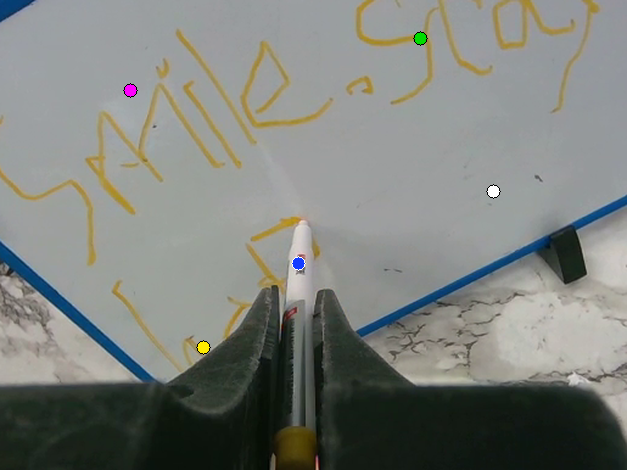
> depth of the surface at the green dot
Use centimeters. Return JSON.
{"result_cm": 18.6}
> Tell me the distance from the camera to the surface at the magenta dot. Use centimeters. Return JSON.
{"result_cm": 18.0}
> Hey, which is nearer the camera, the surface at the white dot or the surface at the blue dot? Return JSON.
{"result": "surface at the blue dot"}
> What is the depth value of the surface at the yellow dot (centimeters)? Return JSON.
{"result_cm": 24.9}
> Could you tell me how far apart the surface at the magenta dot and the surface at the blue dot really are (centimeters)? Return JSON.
{"result_cm": 9.0}
